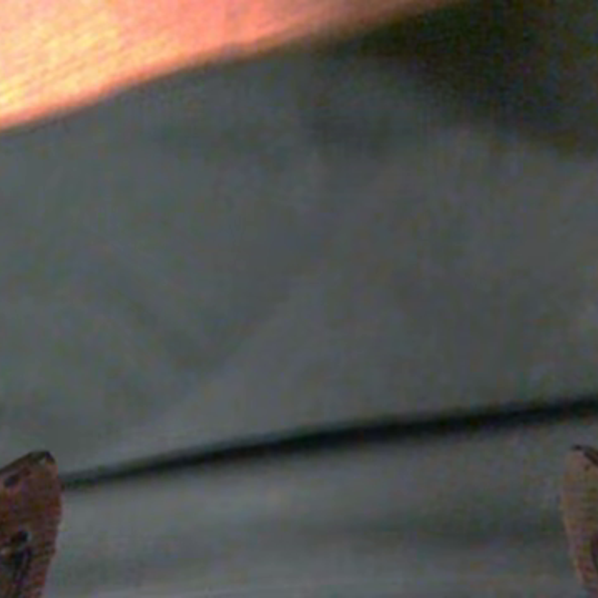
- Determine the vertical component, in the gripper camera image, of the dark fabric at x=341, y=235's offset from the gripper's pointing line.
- 0.006 m up
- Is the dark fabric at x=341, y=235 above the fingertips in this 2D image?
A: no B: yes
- B
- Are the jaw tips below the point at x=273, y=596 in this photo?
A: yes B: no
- B
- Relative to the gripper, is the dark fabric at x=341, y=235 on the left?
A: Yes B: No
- B
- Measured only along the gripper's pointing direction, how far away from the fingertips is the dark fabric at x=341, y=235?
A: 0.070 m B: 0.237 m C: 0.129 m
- C
